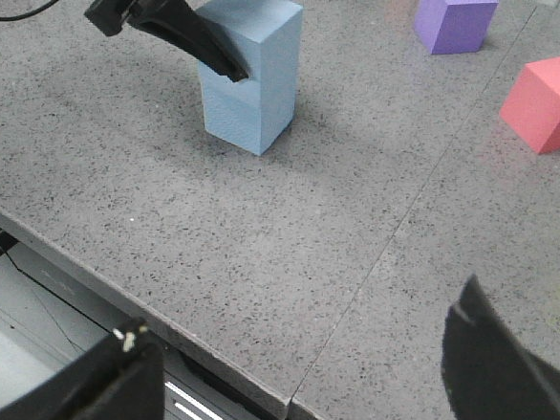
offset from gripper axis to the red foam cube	9 inches to the right, 1 inch up
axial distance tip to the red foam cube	13 inches
